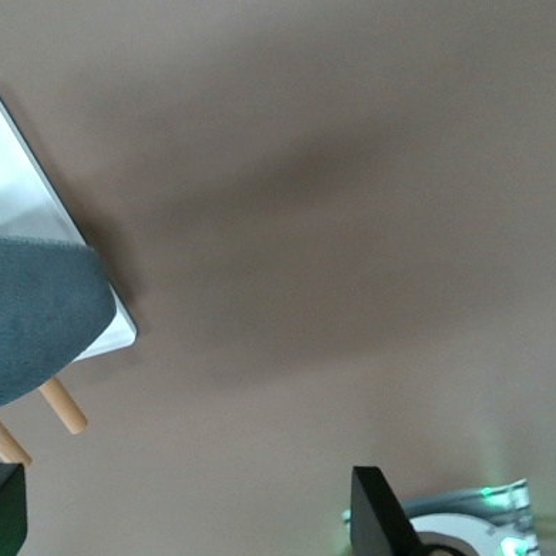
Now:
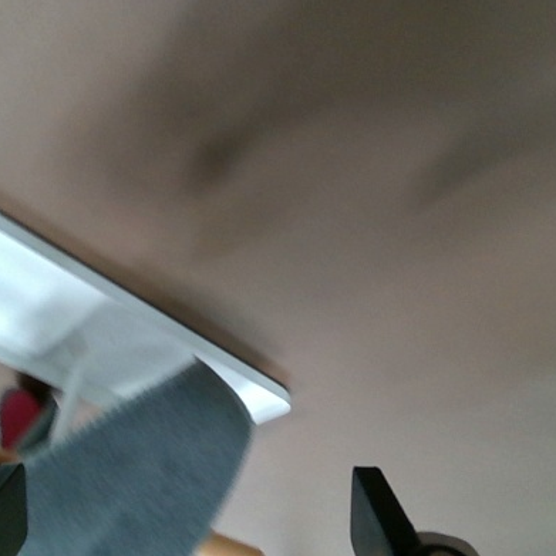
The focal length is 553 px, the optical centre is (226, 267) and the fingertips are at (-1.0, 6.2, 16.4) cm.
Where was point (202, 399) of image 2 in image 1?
[95, 269]
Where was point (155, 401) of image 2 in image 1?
[67, 251]
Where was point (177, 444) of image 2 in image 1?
[69, 288]
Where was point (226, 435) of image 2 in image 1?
[100, 304]
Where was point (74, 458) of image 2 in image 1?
[9, 254]
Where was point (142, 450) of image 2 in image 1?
[48, 278]
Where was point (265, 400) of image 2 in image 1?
[119, 329]
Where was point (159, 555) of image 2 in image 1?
[27, 364]
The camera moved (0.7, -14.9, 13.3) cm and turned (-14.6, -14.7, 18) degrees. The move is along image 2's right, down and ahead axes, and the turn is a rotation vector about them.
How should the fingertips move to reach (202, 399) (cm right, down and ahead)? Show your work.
Match in image 1: (95, 269)
Lens distortion: small
Corrected for the turn = (95, 269) rotated by (14.6, 14.7, -18) degrees = (221, 147)
Parallax in y = 147 − 399 = -252 px
Pixels from centre = 147 − 267 = -120 px
Depth = (focal length × move down − pixels from centre × move ahead) ÷ parallax = (553 × (-14.9) − (-120) × 13.3) ÷ (-252) = (-8239.7 − (-1596)) ÷ (-252) = -6643.7 ÷ (-252) = 26.4 cm
Right of the camera = (x − centre x) × depth ÷ focal length = (202 − 226) × 26.4 ÷ 553 = -1.1 cm
Down from the camera = (y − centre y) × depth ÷ focal length = (399 − 267) × 26.4 ÷ 553 = 6.3 cm
From the fingertips = (right, down, depth) − fingertips = (-1.1, 6.3, 26.4) − (-1.0, 6.2, 16.4) = (-0.1, 0.1, 10.0) cm
Would closing now pinch that exact spot? no
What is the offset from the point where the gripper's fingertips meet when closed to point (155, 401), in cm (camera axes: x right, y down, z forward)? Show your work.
Match in image 1: (67, 251)
Lens distortion: small
Corrected for the turn = (67, 251) rotated by (14.6, 14.7, -18) degrees = (190, 139)
Parallax in y = 139 − 401 = -262 px
Pixels from centre = 139 − 267 = -128 px
Depth = (focal length × move down − pixels from centre × move ahead) ÷ parallax = (553 × (-14.9) − (-128) × 13.3) ÷ (-262) = (-8239.7 − (-1702.4)) ÷ (-262) = -6537.3 ÷ (-262) = 25.0 cm
Right of the camera = (x − centre x) × depth ÷ focal length = (155 − 226) × 25.0 ÷ 553 = -3.2 cm
Down from the camera = (y − centre y) × depth ÷ focal length = (401 − 267) × 25.0 ÷ 553 = 6.1 cm
From the fingertips = (right, down, depth) − fingertips = (-3.2, 6.1, 25.0) − (-1.0, 6.2, 16.4) = (-2.2, -0.1, 8.6) cm
Would closing now pinch that exact spot? no
